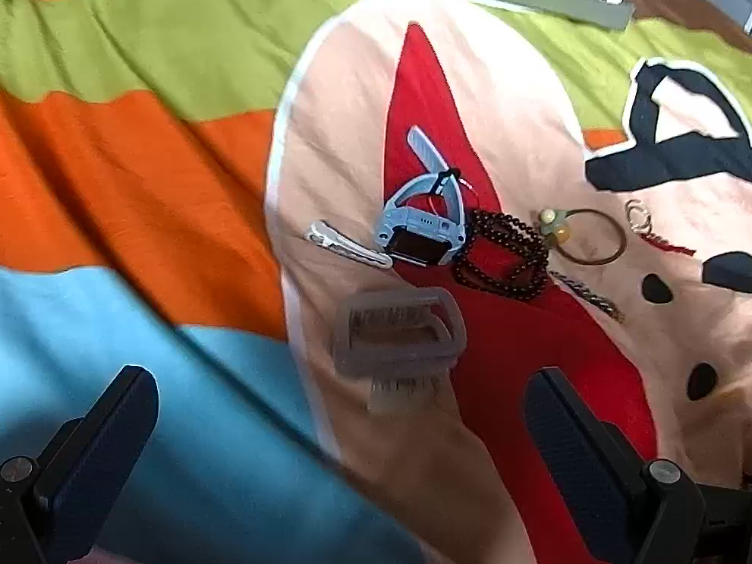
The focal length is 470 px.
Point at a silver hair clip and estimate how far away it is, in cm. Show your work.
Pixel: (347, 246)
Opposite edges: (308, 228), (387, 269)
Span in pixels = sqrt((387 - 308)^2 + (269 - 228)^2) = 89 px
Real span: about 5.7 cm
Distance = focal length * real span / span in pixels = 470 * 5.7 / 89 = 30.1 cm
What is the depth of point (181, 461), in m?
0.177
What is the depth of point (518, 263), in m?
0.311
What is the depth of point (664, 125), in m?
0.373
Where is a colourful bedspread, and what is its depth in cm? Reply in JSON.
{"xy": [30, 155], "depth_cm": 26.1}
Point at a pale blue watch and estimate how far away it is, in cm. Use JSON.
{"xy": [421, 227], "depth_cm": 28.1}
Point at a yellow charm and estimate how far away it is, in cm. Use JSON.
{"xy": [588, 234], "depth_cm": 33.1}
